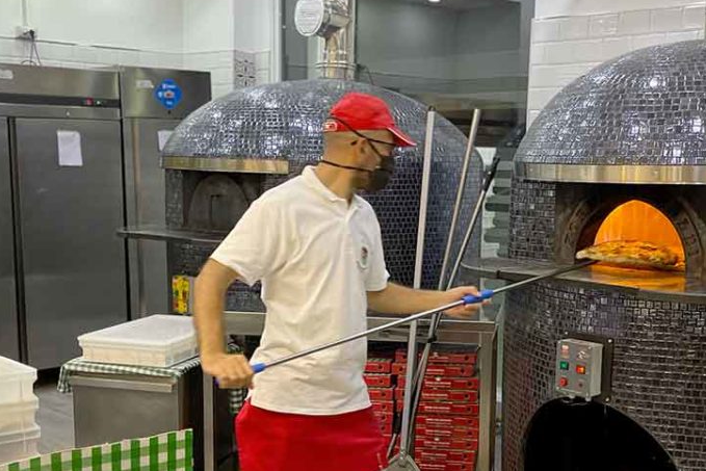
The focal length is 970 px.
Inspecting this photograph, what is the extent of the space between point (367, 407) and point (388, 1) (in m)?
3.89

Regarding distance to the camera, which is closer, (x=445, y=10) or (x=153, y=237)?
(x=153, y=237)

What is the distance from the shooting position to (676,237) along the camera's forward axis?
3.41 metres

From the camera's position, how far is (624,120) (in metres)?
2.85

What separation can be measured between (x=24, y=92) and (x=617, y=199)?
3889 mm

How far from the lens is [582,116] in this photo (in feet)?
9.80

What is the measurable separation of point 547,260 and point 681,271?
1.36 ft

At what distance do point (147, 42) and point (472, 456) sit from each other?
422 centimetres

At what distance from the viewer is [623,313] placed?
2.79 metres

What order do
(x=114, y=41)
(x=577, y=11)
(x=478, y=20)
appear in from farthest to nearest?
(x=114, y=41) > (x=478, y=20) > (x=577, y=11)

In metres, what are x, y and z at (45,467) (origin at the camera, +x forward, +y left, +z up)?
(1.09, 0.34, -0.26)

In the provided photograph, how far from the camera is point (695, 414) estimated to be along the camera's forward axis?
2.72 metres

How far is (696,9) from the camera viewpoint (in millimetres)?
4112

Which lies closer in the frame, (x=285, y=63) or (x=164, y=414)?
(x=164, y=414)

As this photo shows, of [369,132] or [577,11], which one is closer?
[369,132]

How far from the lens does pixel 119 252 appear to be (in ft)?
20.4

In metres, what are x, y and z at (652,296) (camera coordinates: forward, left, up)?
(2.66, -0.83, -0.17)

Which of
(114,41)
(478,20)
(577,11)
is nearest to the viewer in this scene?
(577,11)

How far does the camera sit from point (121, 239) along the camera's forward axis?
244 inches

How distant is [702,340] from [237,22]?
4629 millimetres

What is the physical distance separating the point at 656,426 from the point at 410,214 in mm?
1502

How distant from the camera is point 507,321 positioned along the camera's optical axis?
3.32m

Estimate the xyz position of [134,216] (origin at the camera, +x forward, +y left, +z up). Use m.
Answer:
(6.27, 1.38, 0.11)
